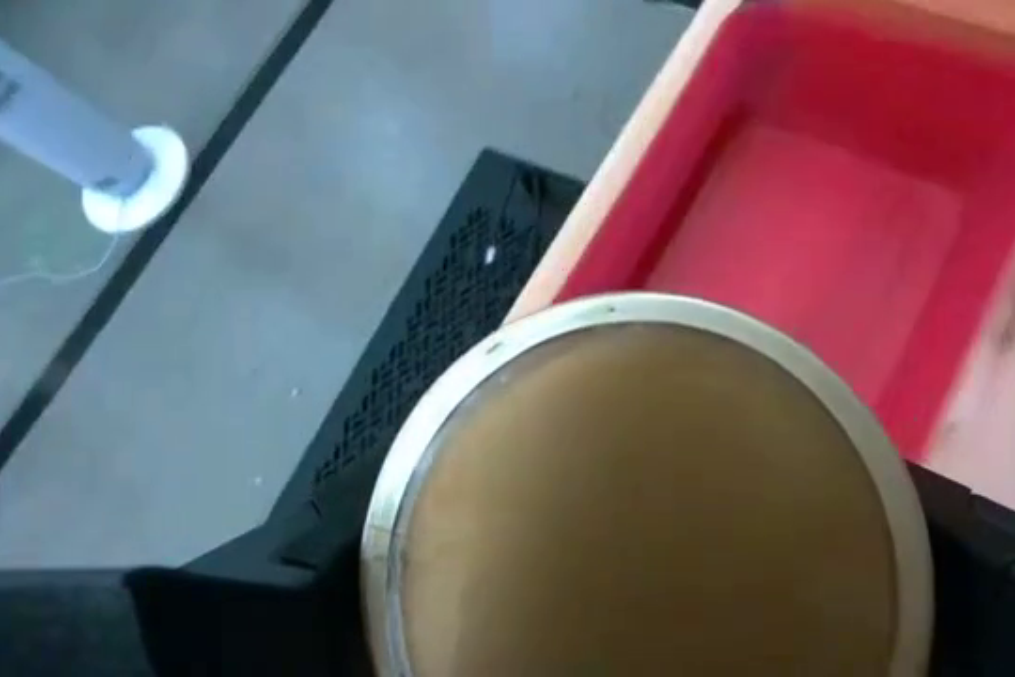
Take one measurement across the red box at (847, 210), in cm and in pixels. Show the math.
Actual size: about 13.5 cm
Edges: (661, 127), (999, 279)
Size in the image = sqrt((999 - 661)^2 + (279 - 127)^2) = 371 px
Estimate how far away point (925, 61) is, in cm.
22.4
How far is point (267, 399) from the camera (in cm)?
128.3
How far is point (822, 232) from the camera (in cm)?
27.6
